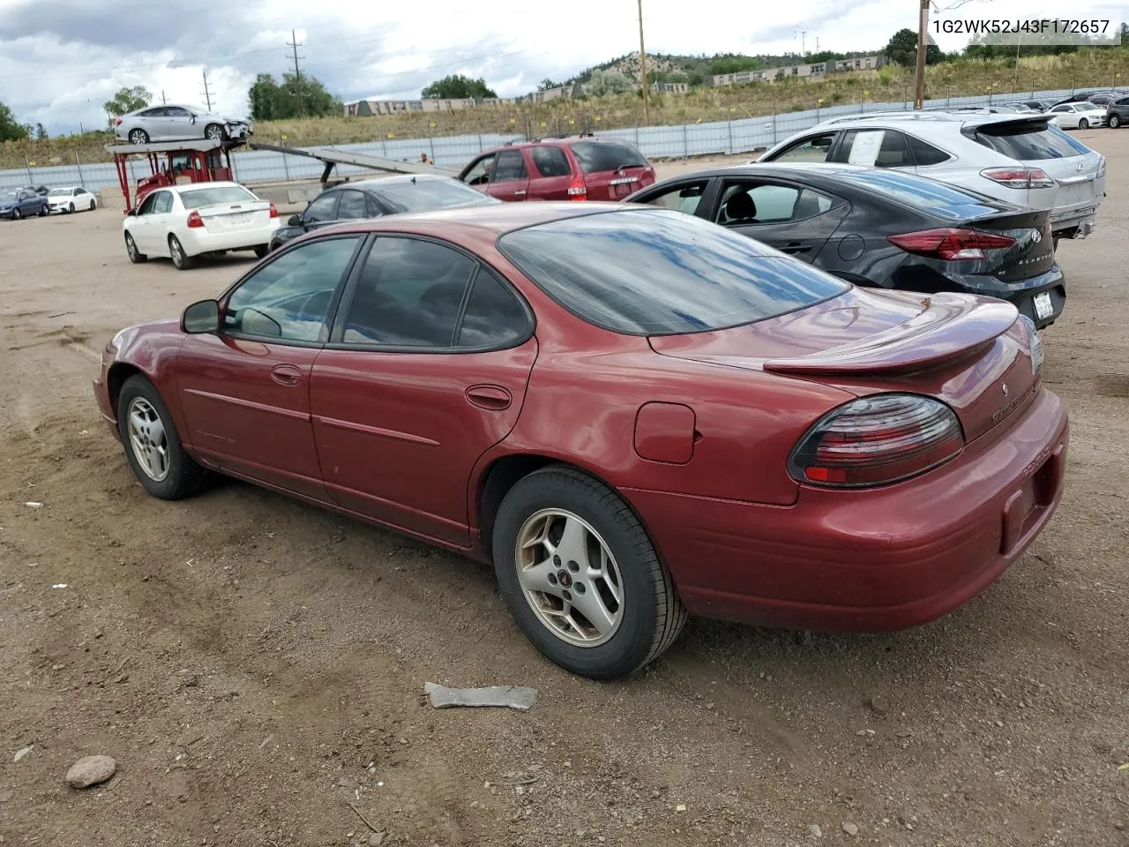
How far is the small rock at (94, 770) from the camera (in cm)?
276.6
